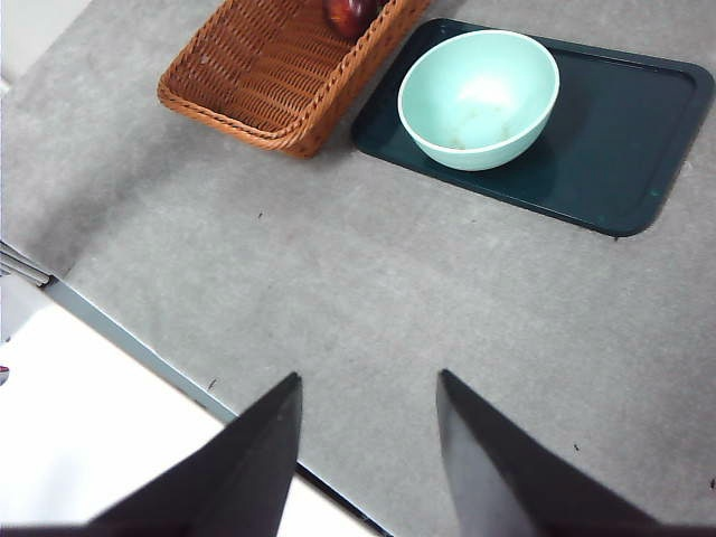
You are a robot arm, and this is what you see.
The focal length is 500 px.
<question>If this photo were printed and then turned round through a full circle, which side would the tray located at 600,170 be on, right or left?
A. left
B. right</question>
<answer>B.</answer>
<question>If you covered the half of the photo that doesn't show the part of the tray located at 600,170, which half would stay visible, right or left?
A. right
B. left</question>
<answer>A.</answer>
